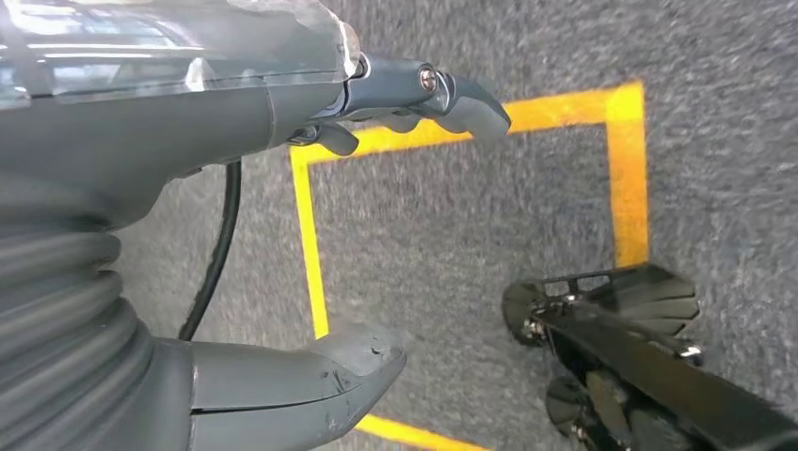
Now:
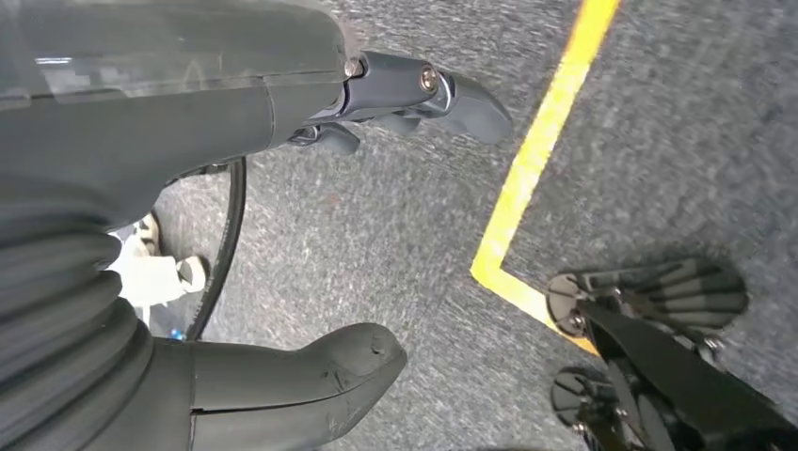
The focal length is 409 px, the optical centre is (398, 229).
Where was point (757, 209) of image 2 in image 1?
[686, 213]
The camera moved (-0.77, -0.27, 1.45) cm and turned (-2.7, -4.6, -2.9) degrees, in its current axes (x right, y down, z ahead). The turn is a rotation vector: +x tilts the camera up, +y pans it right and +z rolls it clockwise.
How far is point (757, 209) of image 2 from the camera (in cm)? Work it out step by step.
In image 1: (686, 213)
Lens distortion: small
Corrected for the turn = (686, 213) rotated by (2.7, 4.6, 2.9) degrees = (740, 208)
Disparity in x = 740 − 757 = -17 px
Pixels from centre = 740 − 398 = 342 px
Depth = (focal length × move right − pixels from centre × move ahead) / disparity = (409 × (-0.77) − 342 × 1.45) / (-17) = (-314.93 − 495.9) / (-17) = -810.83 / (-17) = 47.7 cm
